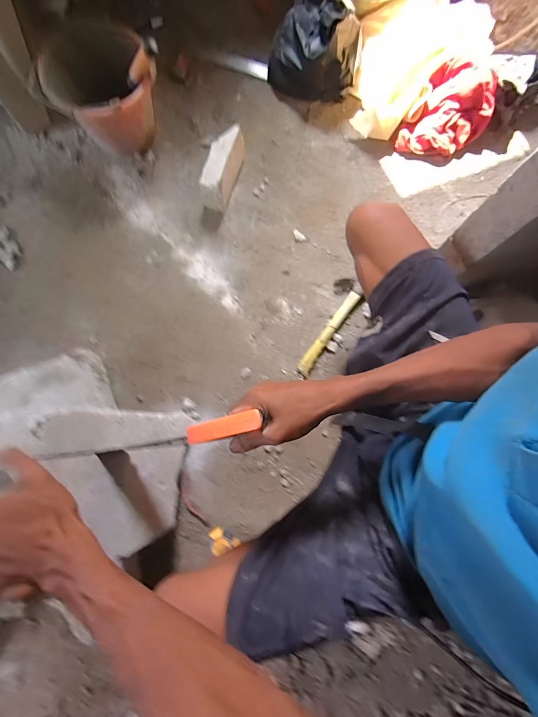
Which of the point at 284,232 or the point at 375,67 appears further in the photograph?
the point at 375,67

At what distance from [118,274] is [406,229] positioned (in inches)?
26.14

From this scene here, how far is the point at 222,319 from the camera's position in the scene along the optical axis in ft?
2.598

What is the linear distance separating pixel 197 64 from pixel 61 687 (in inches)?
60.71

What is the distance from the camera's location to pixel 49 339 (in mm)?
783

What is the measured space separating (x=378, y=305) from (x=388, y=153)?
23.91 inches

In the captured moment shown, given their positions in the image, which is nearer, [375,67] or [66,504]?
[66,504]

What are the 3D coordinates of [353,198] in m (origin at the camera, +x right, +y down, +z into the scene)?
(0.224, -0.424, 0.861)

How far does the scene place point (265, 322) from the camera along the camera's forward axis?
30.95 inches

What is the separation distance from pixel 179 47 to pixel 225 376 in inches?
42.56

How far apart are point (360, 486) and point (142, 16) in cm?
155.4

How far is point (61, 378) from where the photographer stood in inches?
26.51

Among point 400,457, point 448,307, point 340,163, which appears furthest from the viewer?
point 340,163

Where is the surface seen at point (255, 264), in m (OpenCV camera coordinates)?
(-0.034, -0.237, 0.818)

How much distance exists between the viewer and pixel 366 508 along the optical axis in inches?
17.92

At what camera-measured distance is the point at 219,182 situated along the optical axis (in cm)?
77.8

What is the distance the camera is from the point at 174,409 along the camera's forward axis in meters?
0.734

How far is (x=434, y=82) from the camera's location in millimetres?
815

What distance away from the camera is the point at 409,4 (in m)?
0.829

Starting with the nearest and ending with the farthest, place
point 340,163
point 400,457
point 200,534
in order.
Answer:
point 400,457 → point 200,534 → point 340,163

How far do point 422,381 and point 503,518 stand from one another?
166 millimetres

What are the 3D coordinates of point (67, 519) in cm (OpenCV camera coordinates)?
(-19.2, 15.4, 31.0)

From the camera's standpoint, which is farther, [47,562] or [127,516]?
[127,516]
